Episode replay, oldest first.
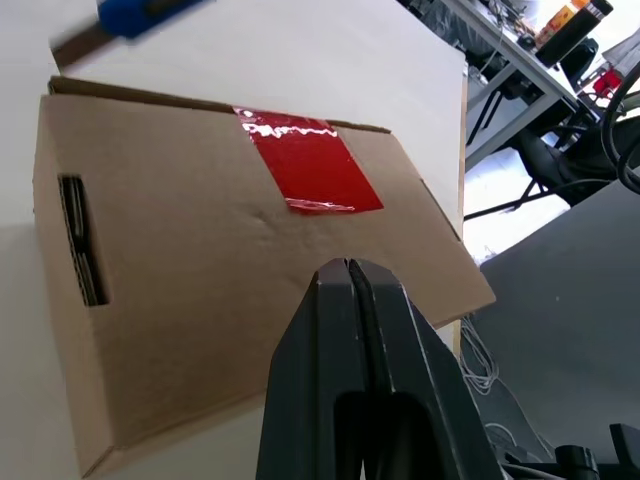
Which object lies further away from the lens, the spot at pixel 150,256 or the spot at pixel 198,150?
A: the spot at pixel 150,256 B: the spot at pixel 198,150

B

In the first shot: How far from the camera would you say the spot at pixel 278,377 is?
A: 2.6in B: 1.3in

A

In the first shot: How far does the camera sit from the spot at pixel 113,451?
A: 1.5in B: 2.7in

B

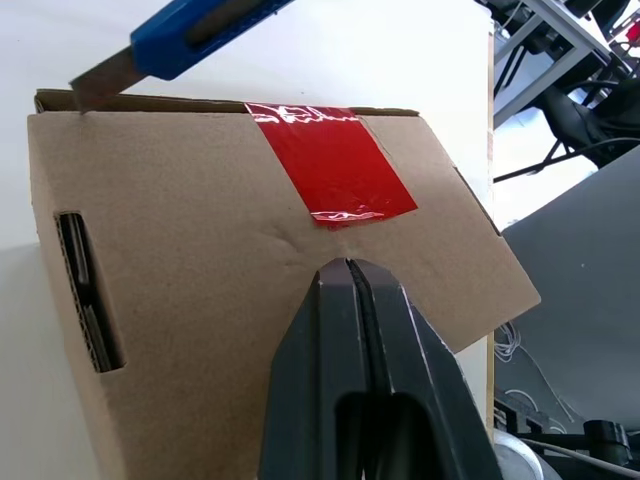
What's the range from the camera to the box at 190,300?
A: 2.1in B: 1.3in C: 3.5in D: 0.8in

C

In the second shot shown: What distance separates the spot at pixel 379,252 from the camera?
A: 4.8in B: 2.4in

A

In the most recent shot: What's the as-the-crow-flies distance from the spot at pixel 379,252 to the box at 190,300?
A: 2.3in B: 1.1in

A

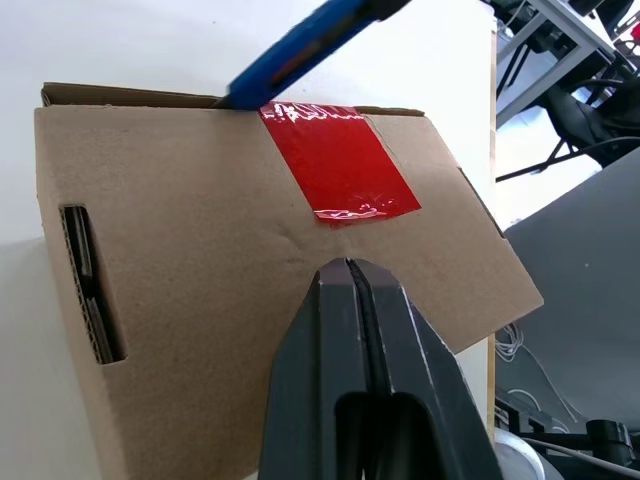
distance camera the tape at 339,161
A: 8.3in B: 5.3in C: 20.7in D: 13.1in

B

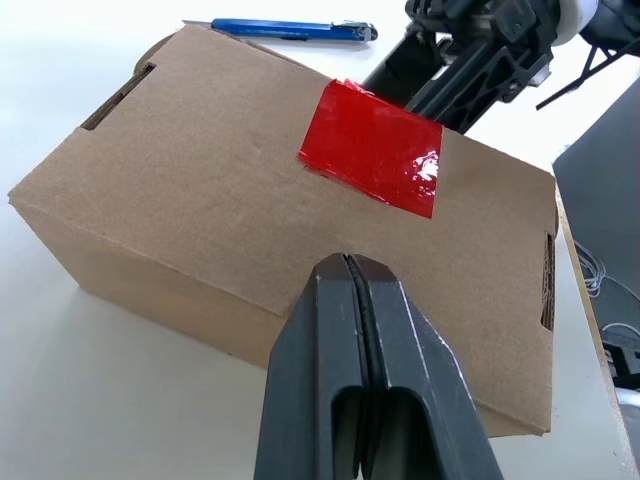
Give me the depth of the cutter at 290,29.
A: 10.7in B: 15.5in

A

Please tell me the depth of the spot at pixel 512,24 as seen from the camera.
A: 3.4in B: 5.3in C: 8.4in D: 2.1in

B

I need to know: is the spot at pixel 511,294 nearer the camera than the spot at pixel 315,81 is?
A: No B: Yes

B

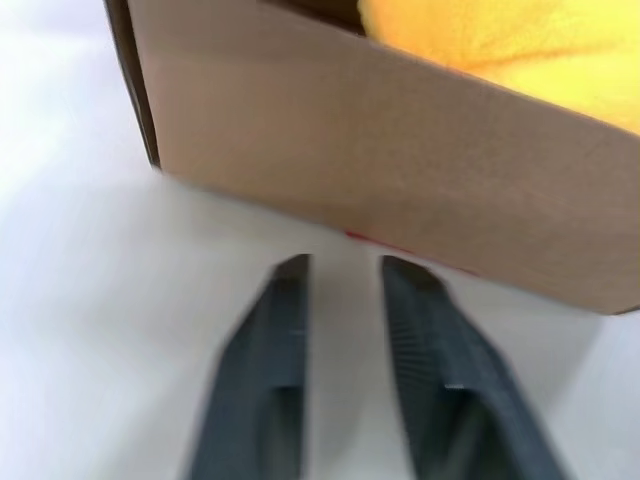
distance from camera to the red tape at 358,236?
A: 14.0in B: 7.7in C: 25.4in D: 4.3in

D

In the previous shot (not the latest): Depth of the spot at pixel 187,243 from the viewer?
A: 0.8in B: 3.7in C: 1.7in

B

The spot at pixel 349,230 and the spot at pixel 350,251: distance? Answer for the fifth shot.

0.2in.

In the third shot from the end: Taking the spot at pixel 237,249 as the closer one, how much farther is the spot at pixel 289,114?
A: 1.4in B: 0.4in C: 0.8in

A

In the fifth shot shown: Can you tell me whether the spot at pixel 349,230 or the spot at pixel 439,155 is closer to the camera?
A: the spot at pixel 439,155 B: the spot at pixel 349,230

A

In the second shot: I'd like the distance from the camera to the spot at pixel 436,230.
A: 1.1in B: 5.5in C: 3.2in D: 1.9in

B

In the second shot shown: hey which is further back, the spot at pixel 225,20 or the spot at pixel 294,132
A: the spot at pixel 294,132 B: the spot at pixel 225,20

A

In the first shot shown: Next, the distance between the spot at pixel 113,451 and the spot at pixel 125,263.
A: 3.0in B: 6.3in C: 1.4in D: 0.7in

C

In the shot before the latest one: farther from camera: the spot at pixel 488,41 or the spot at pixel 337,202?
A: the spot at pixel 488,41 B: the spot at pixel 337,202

A

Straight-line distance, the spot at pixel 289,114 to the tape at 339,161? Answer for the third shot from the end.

0.9in.

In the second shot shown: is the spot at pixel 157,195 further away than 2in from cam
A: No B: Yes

B

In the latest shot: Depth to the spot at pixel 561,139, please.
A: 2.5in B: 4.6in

A

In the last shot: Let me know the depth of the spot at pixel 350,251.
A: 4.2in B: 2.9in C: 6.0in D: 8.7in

A

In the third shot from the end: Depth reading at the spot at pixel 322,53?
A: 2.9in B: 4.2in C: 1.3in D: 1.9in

B

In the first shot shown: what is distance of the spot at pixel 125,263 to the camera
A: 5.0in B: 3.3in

B

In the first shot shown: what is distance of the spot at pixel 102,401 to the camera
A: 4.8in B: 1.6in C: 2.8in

C

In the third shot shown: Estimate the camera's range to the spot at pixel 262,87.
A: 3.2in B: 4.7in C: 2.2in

B

